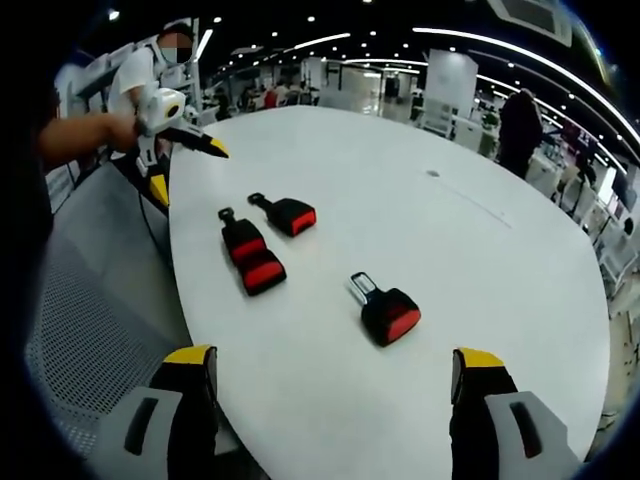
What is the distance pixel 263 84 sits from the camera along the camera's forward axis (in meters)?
3.645

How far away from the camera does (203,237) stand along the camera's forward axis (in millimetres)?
318

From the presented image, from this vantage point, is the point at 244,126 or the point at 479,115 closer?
the point at 244,126

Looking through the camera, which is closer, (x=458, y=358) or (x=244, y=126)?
(x=458, y=358)

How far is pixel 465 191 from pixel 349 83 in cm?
469.7

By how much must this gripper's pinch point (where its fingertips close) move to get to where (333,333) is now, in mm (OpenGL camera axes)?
(4, -28, -86)

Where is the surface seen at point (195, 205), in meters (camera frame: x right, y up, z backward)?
(-0.285, 0.094, -0.395)

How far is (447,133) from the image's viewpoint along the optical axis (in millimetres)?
2234

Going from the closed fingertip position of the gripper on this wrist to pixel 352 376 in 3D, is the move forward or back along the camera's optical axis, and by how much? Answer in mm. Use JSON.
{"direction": "forward", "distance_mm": 52}

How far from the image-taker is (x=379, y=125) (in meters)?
0.921

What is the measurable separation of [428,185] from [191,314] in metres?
0.536

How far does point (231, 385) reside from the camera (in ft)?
0.537

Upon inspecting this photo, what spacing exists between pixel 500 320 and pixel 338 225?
290mm

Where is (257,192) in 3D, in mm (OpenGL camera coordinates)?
(-140, 114, -406)

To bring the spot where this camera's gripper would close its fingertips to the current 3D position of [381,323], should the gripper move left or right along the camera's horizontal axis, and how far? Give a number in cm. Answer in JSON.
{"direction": "right", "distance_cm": 5.0}

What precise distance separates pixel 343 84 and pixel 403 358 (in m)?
5.103

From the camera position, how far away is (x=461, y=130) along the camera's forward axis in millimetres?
2045

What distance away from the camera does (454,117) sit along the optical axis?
204.2cm

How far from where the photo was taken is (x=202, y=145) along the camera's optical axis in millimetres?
272

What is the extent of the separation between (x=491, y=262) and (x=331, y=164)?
434mm

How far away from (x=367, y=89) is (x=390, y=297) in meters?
5.002

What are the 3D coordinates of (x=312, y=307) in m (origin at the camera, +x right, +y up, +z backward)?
(-0.016, -0.067, -0.235)

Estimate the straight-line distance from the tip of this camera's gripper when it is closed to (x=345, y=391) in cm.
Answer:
8.4

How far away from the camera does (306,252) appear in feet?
0.971

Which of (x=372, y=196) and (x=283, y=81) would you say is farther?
(x=283, y=81)

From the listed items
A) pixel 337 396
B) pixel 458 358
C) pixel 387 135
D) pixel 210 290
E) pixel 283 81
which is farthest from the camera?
pixel 283 81

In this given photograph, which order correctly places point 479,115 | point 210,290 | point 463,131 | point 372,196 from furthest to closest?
point 479,115
point 463,131
point 372,196
point 210,290
